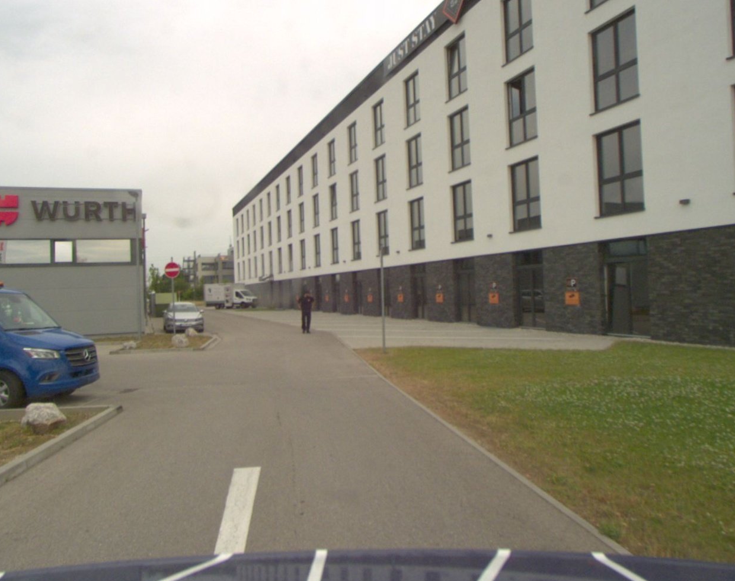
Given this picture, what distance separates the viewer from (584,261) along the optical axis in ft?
57.4

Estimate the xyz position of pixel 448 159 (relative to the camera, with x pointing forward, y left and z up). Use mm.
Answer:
(24599, -3535, 5924)

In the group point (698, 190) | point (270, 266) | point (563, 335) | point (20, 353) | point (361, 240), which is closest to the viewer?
point (20, 353)

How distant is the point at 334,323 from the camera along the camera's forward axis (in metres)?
28.1

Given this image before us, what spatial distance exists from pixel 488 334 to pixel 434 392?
1077 centimetres

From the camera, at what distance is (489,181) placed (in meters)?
21.8

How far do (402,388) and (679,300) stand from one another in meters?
8.69

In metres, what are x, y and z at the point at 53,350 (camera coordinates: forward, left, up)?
(8.86, 5.42, -1.02)

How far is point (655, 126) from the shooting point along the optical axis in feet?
49.4

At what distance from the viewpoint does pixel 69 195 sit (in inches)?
883

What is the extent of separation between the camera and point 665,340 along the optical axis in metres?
15.1

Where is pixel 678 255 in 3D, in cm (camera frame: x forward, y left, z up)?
(1469, -795, 92)

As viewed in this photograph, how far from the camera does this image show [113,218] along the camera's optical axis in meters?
23.0

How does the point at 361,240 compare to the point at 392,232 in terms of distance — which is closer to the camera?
the point at 392,232

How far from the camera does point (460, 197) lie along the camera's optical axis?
24.4 m

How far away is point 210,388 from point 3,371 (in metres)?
3.91

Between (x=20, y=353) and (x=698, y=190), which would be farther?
(x=698, y=190)

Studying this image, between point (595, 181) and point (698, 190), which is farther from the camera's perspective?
point (595, 181)

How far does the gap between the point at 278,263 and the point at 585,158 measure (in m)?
41.5

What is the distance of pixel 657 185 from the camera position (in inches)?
594

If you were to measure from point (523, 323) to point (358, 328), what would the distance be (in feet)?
23.9

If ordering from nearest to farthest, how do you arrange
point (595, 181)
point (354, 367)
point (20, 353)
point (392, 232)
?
point (20, 353)
point (354, 367)
point (595, 181)
point (392, 232)

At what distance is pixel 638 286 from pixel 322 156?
28.8 m
